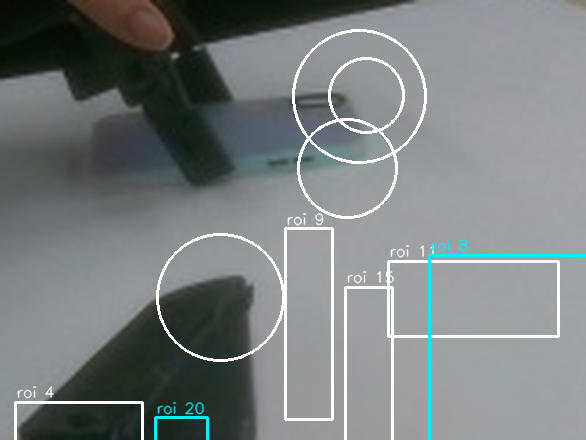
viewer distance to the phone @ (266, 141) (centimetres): 44
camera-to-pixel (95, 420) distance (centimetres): 7
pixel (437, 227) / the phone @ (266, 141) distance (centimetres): 12
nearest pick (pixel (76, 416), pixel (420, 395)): pixel (76, 416)
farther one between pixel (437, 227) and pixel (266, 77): pixel (266, 77)
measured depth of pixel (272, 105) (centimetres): 48
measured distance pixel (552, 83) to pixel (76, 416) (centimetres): 47
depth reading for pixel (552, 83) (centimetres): 49
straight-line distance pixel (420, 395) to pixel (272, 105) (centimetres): 25
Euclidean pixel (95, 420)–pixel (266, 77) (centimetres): 48
